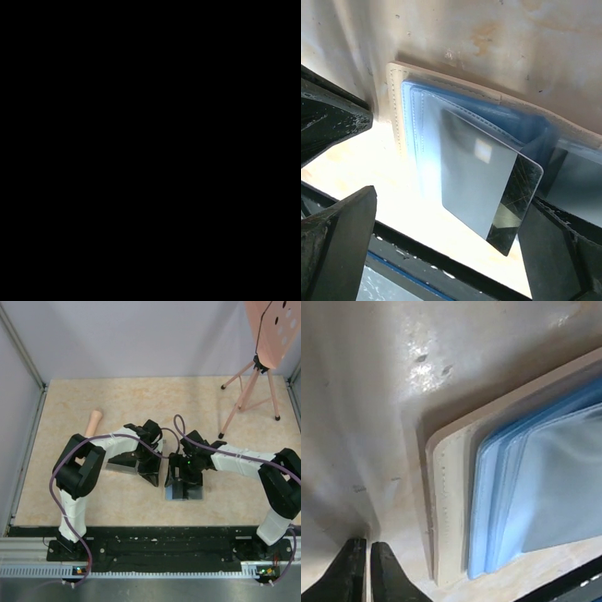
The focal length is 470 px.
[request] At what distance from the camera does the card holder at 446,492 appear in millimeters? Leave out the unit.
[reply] 138
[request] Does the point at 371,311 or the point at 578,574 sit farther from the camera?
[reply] point at 578,574
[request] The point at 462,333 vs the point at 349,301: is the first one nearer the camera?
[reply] no
